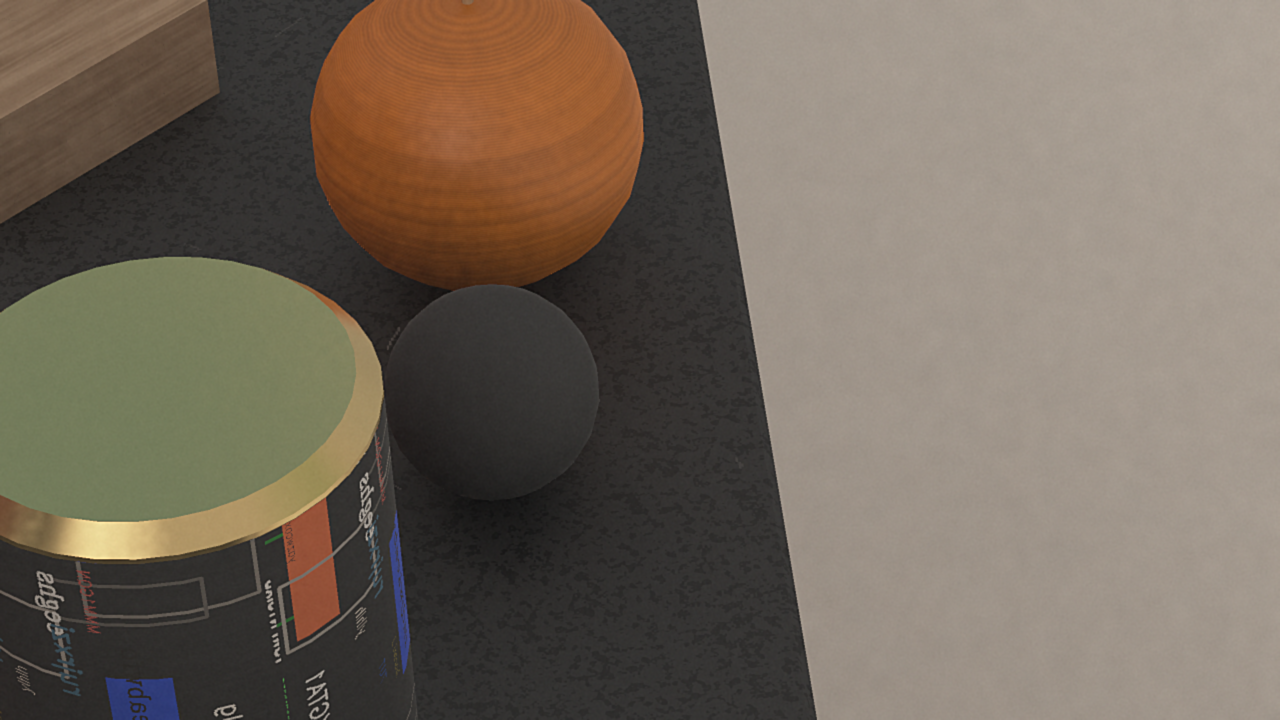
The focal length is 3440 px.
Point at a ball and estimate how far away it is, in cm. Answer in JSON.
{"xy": [491, 392], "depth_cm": 66.3}
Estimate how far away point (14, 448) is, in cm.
54.0
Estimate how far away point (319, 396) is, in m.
0.547
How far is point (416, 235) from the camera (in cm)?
71.0
